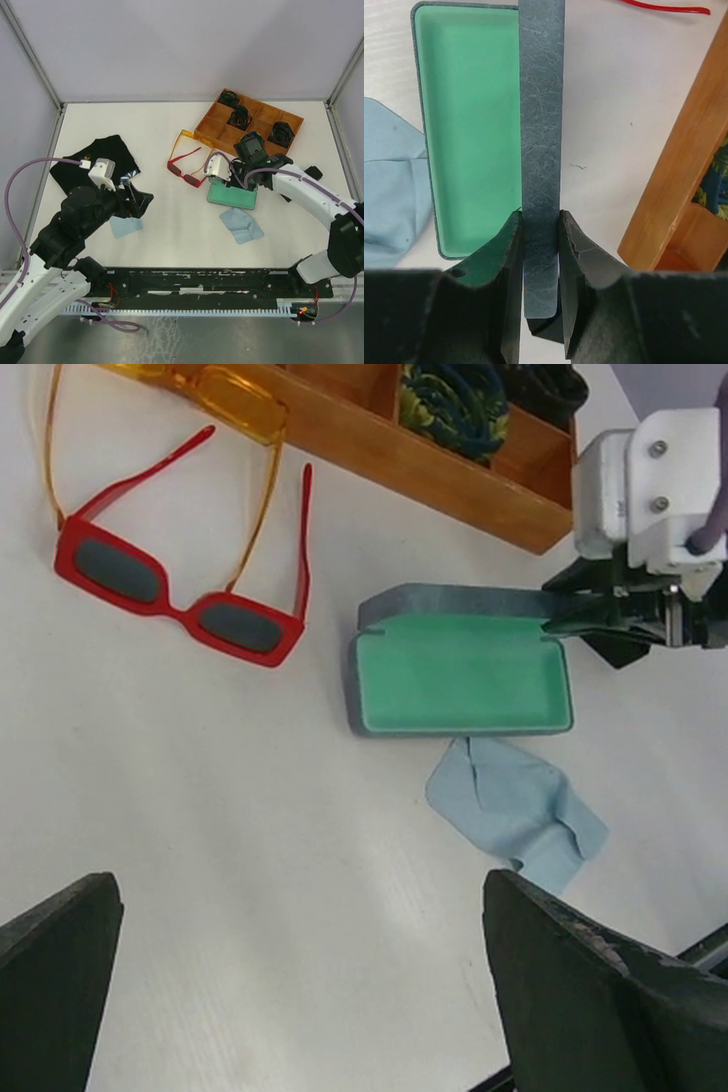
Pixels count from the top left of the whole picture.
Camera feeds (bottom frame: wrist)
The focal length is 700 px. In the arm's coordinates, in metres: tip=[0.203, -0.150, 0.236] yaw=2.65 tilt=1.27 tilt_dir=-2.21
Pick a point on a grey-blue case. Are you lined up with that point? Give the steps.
Grey-blue case: at (463, 685)
Going straight down, the gripper lands at: (113, 981)
Error right in the picture ≈ 0.209 m
Error up in the picture ≈ 0.196 m
Picture right, in the arm's axes = (cos(yaw), sin(yaw)) = (cos(2.65), sin(2.65)) = (-0.882, 0.472)
Picture up, in the arm's axes = (-sin(yaw), cos(yaw)) = (-0.472, -0.882)
Move = error right * picture right + error up * picture up = 0.209 * (-0.882, 0.472) + 0.196 * (-0.472, -0.882) = (-0.277, -0.074) m
Target = tip + move = (0.203, -0.150) + (-0.277, -0.074) = (-0.074, -0.224) m
Length of the move = sqrt((-0.277)^2 + (-0.074)^2) = 0.287 m
Lined up (within 0.02 m)? 0.287 >= 0.02, so no
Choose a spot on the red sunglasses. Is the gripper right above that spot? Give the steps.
Red sunglasses: at (241, 628)
Going straight down, the gripper lands at: (113, 981)
Error right in the picture ≈ 0.053 m
Error up in the picture ≈ 0.201 m
Picture right, in the arm's axes = (cos(yaw), sin(yaw)) = (cos(2.65), sin(2.65)) = (-0.882, 0.472)
Picture up, in the arm's axes = (-sin(yaw), cos(yaw)) = (-0.472, -0.882)
Move = error right * picture right + error up * picture up = 0.053 * (-0.882, 0.472) + 0.201 * (-0.472, -0.882) = (-0.142, -0.152) m
Target = tip + move = (0.203, -0.150) + (-0.142, -0.152) = (0.061, -0.302) m
Length of the move = sqrt((-0.142)^2 + (-0.152)^2) = 0.208 m
Lined up (within 0.02 m)? 0.208 >= 0.02, so no
